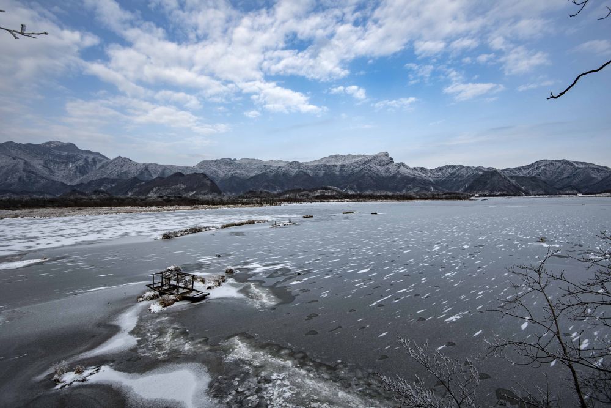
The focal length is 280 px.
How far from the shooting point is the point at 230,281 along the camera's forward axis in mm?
15336

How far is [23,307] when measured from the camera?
11969 millimetres

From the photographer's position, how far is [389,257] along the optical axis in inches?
795

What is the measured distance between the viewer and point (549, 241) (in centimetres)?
2433

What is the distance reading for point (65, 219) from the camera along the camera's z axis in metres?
57.9

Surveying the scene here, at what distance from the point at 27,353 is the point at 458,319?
14.2 meters

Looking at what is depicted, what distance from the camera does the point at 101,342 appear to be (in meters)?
9.12

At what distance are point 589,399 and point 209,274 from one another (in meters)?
15.6

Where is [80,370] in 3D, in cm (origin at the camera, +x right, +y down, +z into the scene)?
(-603, 446, 751)

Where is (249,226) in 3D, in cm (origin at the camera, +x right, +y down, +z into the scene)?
(-844, 332, 4238)

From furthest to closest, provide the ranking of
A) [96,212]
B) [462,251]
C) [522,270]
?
[96,212] > [462,251] > [522,270]

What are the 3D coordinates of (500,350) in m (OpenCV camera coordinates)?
(5.78, 4.34, 8.34)

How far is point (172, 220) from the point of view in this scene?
179 ft

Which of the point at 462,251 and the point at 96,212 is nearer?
the point at 462,251

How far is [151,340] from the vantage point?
921 centimetres

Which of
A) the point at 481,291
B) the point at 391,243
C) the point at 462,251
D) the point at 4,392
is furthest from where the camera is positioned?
the point at 391,243

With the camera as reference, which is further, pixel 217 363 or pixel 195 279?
pixel 195 279

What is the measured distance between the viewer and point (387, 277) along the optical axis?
50.9 feet

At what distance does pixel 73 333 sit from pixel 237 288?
644 centimetres

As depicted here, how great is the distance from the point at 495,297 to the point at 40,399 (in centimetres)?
1536

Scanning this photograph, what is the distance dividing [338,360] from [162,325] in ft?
21.7

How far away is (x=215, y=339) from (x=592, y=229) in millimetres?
41865
